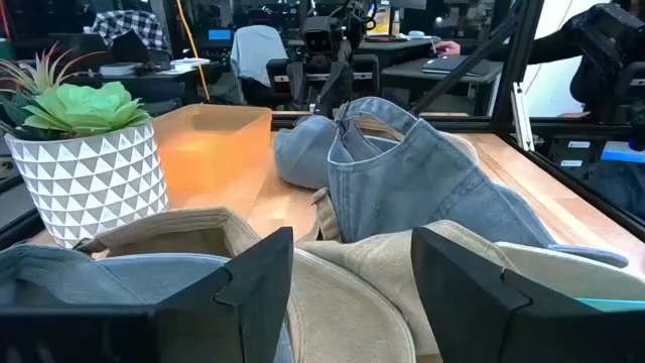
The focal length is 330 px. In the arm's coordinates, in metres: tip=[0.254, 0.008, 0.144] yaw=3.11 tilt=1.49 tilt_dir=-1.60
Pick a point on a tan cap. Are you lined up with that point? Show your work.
Tan cap: at (347, 272)
Where the gripper would land, going straight down: below the image
Error right in the image ≈ 0.005 m
Error up in the image ≈ 0.075 m
Image right, in the arm's axes = (cos(yaw), sin(yaw)) = (cos(3.11), sin(3.11)) = (-1.000, 0.032)
Image up, in the arm's axes = (-sin(yaw), cos(yaw)) = (-0.032, -1.000)
Move = error right · image right + error up · image up = 0.005 · (-1.000, 0.032) + 0.075 · (-0.032, -1.000) = (-0.007, -0.075) m
New position = tip + move = (0.254, 0.008) + (-0.007, -0.075) = (0.247, -0.067) m
Length of the move = √((-0.007)² + (-0.075)²) = 0.075 m
Lined up (within 0.02 m)? 0.075 ≥ 0.02, so no
